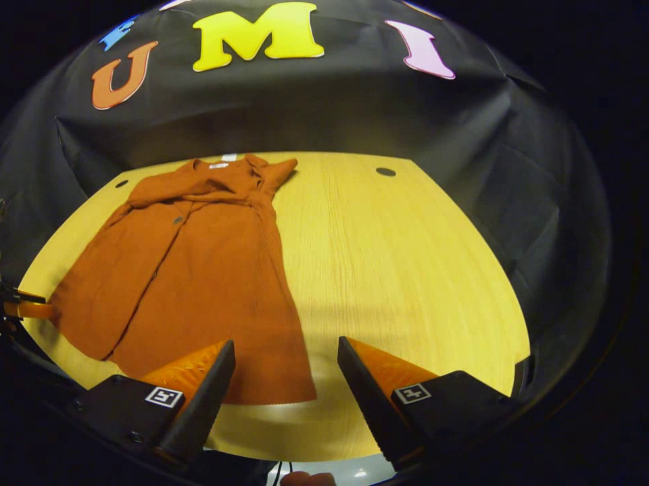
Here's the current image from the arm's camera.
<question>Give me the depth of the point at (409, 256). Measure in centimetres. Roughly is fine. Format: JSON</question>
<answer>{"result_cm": 30}</answer>
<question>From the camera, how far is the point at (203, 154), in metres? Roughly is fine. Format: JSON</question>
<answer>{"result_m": 0.55}</answer>
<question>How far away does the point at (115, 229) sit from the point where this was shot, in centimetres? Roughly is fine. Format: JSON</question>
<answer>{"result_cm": 26}</answer>
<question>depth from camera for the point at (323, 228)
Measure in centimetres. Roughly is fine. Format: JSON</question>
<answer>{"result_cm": 33}</answer>
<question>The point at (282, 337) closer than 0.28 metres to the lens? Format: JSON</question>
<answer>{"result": true}</answer>
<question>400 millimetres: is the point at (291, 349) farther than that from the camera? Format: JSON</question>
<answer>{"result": false}</answer>
